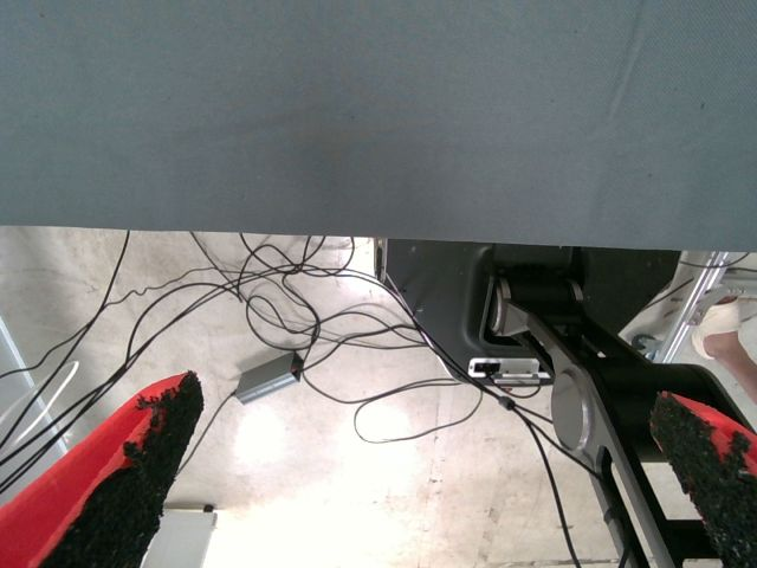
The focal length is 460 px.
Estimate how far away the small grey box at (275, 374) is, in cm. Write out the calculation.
Actual size ≈ 21.8 cm
Edge pixels: (235, 391), (301, 363)
Size in the image = sqrt((301 - 235)^2 + (391 - 363)^2) = 72 px
Depth = focal length * actual size / size in the image = 460 * 21.8 / 72 = 139.3 cm
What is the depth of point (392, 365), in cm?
149.3
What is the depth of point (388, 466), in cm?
180.0
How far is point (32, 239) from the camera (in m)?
1.19
